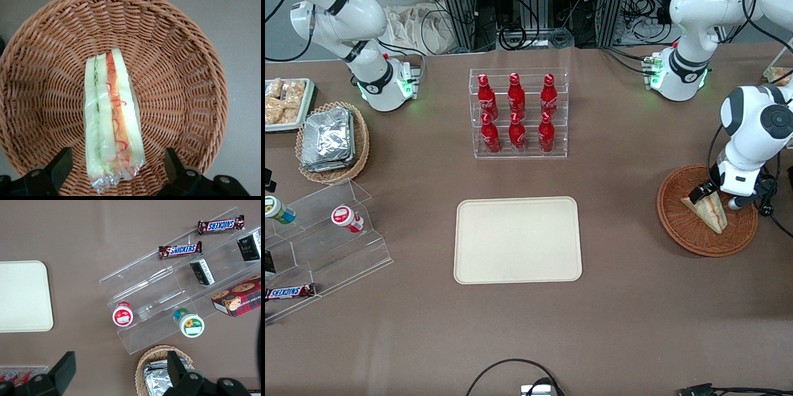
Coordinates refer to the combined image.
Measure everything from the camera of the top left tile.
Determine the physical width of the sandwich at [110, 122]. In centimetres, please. 5.4 centimetres
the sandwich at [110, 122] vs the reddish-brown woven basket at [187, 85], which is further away The reddish-brown woven basket
